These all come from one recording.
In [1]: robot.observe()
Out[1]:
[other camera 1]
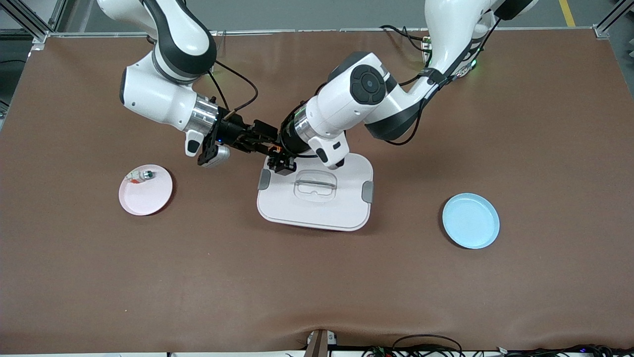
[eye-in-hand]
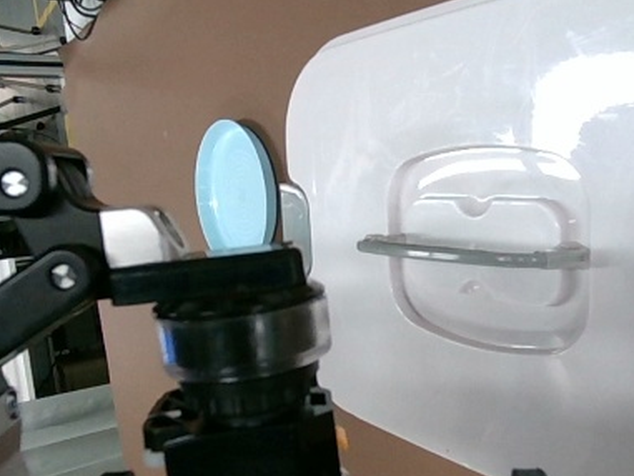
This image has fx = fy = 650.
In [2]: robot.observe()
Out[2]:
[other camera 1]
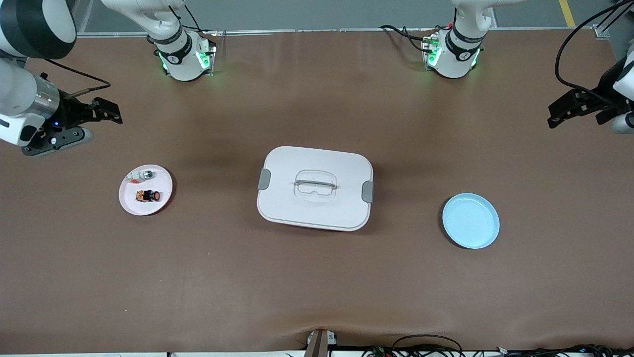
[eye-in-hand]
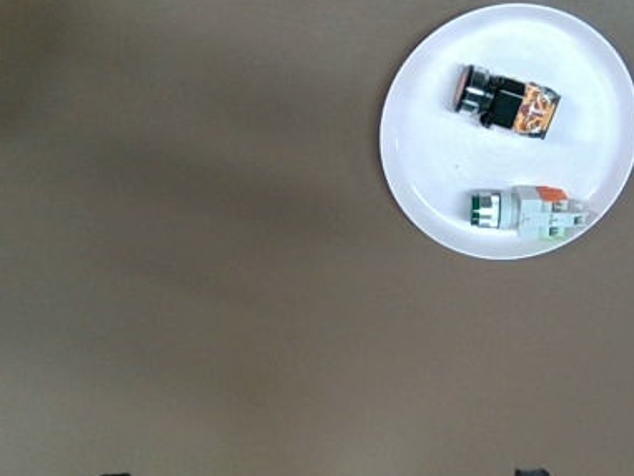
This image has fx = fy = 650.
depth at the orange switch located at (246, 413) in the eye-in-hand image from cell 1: 13.0cm
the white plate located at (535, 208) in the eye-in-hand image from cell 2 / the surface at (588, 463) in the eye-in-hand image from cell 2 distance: 25.4cm
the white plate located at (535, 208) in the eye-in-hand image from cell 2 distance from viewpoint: 45.0cm
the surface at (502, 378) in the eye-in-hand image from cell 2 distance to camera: 53.2cm
